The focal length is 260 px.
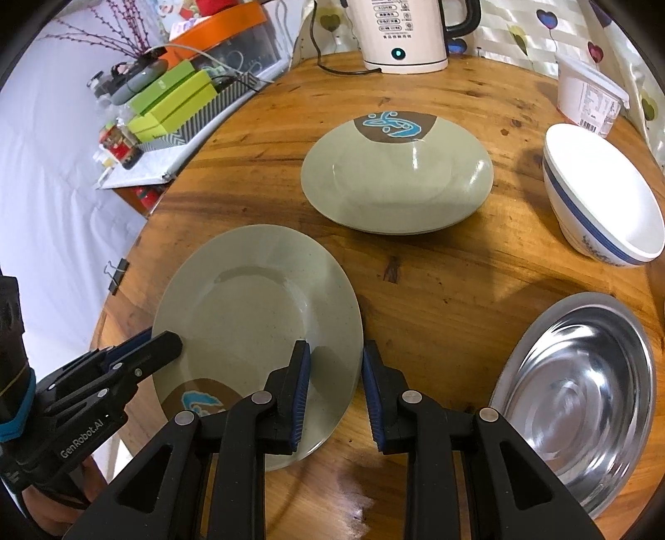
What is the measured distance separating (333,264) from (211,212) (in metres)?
0.173

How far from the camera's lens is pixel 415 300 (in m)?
0.145

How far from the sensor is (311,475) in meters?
0.117

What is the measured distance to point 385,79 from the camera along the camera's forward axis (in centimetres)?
27.8

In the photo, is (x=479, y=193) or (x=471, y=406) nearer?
(x=471, y=406)

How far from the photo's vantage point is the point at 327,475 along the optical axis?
11.6 cm

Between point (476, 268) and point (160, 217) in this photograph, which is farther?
point (160, 217)

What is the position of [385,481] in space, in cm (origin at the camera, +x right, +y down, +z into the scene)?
(2.9, 10.8, 10.6)

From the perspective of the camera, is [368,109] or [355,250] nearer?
[355,250]

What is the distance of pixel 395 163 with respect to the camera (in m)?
0.185

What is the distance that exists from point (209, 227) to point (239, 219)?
38 mm

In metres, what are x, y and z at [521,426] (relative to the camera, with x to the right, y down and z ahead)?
(0.103, 0.078, 0.094)

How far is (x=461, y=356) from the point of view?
4.89 inches

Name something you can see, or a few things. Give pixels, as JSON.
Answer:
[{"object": "white bowl", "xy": [603, 208]}, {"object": "steel bowl", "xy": [578, 395]}]

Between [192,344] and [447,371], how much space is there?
0.527ft

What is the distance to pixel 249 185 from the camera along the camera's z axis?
23.7 cm

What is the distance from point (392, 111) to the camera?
20.1 cm

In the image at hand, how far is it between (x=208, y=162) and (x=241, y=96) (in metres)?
0.263
